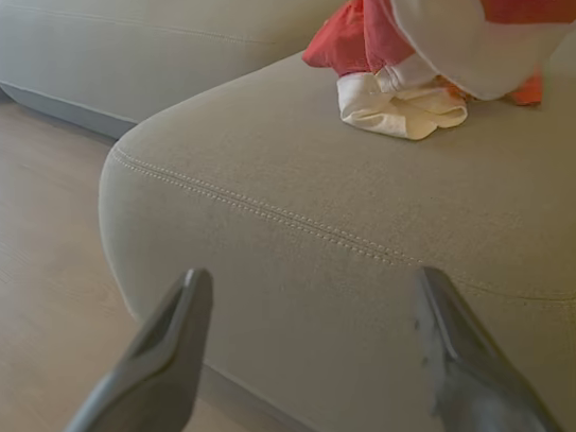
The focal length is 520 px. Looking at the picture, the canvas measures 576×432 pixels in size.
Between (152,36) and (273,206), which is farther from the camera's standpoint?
(152,36)

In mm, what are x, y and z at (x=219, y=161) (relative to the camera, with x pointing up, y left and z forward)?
(52, 66, 501)

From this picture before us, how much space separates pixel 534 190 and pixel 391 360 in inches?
6.78

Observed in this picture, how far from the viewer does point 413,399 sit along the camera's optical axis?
38.9 centimetres

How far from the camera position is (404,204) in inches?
15.65

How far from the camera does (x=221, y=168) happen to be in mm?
494

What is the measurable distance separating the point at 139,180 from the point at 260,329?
201 mm

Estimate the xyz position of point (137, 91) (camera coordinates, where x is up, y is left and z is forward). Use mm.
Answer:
(273, 330, 1163)

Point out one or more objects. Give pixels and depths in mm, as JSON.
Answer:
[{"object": "grey seat", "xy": [393, 195], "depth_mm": 407}]

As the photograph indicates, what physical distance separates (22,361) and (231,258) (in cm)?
48.5

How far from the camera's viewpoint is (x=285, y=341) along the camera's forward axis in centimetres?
46.5

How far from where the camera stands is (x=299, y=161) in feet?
1.531

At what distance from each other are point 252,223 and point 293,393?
17.5 cm

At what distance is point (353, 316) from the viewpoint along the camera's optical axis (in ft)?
1.304

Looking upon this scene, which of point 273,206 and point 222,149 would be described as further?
point 222,149

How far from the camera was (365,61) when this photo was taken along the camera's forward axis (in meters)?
0.468

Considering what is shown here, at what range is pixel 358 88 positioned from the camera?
0.479 meters

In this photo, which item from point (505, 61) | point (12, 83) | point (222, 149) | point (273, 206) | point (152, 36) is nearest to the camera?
point (505, 61)
